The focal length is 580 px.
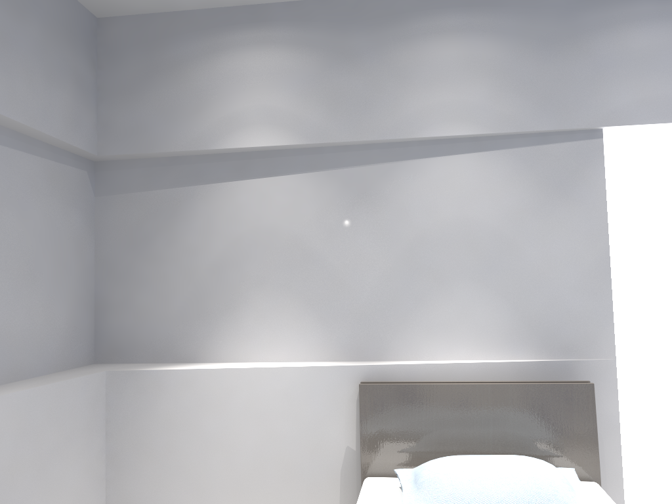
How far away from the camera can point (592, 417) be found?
2517 mm

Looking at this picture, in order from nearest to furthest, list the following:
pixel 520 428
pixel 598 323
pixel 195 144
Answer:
pixel 520 428 → pixel 598 323 → pixel 195 144

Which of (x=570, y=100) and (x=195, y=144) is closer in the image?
(x=570, y=100)

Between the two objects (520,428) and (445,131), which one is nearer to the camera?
(520,428)

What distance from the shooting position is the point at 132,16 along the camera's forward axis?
10.2 ft

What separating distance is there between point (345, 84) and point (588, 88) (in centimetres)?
117

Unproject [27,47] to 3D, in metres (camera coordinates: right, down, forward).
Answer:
(-1.34, -0.89, 2.52)

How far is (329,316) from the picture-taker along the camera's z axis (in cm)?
294

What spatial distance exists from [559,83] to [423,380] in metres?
1.57

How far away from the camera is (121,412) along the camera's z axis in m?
2.79

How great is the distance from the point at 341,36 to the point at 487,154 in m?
0.95

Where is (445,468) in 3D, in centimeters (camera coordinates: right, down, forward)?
(42, 82, 221)

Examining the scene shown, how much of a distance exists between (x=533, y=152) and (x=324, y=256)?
1148 mm

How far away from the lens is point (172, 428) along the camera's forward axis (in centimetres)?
278

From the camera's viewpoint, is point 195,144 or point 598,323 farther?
point 195,144

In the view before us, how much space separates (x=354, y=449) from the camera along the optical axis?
9.00 feet

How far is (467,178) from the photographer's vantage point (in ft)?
9.47

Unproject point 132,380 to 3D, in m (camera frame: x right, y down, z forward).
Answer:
(-0.98, 0.62, 2.80)

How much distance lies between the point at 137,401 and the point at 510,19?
2.60 m

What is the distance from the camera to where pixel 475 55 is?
287cm

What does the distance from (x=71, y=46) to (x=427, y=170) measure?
1862 millimetres

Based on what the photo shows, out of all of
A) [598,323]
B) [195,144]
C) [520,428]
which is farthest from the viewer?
[195,144]

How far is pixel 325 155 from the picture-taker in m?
3.00
